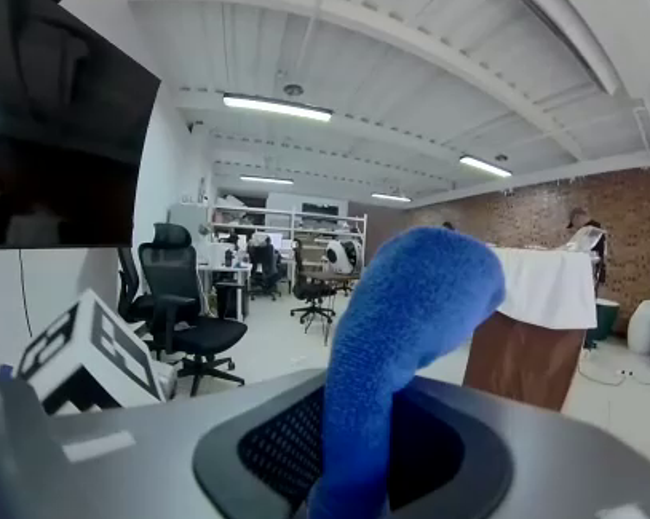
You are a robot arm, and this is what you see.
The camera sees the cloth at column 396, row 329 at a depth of 0.076m.
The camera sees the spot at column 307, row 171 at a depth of 4.775m.
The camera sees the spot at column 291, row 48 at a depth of 1.783m.
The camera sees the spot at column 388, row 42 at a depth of 1.398m.
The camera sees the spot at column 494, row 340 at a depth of 0.707m.
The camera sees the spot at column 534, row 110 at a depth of 1.756m.
